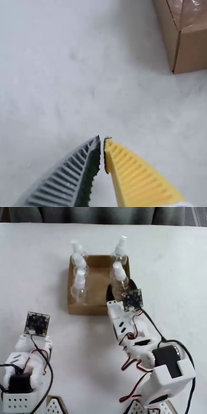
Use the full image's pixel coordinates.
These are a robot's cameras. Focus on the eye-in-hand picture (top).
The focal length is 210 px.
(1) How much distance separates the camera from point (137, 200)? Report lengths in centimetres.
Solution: 8.5 cm
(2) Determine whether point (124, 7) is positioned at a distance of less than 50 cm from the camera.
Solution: Yep
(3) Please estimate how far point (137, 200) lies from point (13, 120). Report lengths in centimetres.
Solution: 15.3 cm
